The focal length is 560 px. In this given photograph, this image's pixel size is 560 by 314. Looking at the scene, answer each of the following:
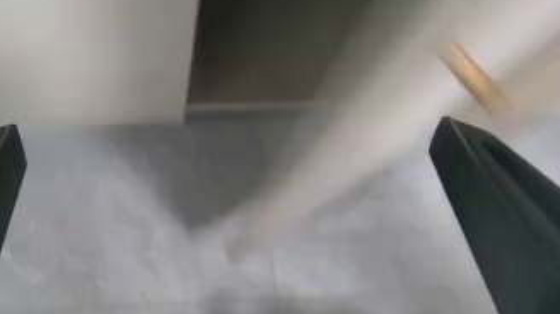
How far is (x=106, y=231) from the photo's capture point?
0.746m

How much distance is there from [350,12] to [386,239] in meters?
0.324

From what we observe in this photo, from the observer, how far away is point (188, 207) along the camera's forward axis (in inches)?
30.84

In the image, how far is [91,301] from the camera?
71.1 centimetres

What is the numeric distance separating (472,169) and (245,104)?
0.608m

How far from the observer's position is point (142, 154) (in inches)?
31.14

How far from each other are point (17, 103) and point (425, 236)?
1.938 feet

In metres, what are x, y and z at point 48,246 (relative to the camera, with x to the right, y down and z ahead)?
(-0.316, 0.123, 0.720)

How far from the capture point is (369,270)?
813 millimetres

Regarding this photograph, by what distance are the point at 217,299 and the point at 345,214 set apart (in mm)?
226

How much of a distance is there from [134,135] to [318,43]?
0.291 meters

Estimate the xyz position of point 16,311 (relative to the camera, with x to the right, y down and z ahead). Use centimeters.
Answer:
(-34.6, 20.4, 68.4)

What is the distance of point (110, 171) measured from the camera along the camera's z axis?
2.532ft

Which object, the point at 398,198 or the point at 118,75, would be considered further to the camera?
the point at 398,198

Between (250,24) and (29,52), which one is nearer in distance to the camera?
(29,52)

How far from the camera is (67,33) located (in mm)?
470

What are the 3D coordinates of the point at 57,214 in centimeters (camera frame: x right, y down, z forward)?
(-31.0, 8.0, 73.6)

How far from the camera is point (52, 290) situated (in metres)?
0.703

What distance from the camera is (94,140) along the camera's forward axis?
781 mm

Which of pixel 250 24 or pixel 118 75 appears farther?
pixel 250 24

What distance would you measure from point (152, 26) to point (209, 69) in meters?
0.236
